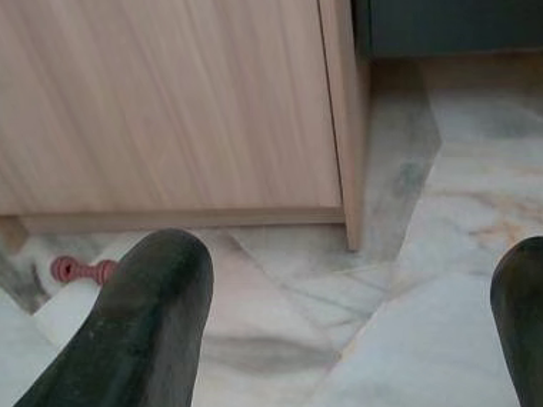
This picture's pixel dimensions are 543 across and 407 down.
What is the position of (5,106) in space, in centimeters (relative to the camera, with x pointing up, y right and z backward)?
(11.9, -33.0, -75.1)

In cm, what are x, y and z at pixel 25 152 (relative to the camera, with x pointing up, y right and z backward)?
(6.7, -32.7, -79.9)

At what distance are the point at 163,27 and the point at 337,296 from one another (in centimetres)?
39.7

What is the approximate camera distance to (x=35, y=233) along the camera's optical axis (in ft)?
3.139

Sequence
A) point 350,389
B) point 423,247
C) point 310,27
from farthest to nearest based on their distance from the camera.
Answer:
point 423,247 > point 350,389 > point 310,27

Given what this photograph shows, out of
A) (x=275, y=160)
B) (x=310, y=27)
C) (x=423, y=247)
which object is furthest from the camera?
(x=423, y=247)

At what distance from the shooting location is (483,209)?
85.4 cm

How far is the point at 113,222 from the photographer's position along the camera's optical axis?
890 millimetres

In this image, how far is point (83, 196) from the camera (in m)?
0.840

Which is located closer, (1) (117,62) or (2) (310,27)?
(2) (310,27)

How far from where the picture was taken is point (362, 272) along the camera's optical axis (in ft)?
2.633

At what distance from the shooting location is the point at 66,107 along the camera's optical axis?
0.738 m

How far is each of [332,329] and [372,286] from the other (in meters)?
0.088

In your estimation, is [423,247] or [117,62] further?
[423,247]

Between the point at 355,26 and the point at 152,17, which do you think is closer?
the point at 152,17

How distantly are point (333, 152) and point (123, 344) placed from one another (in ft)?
2.183

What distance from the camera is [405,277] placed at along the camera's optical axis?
0.784 metres

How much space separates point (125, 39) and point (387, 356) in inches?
18.76

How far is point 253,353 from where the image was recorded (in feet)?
2.400

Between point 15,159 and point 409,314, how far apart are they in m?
0.566

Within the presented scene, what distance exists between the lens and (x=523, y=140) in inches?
37.69

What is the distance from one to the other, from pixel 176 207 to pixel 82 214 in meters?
0.156

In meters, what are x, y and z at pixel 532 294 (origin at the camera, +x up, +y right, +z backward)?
(-0.014, 0.040, -0.086)
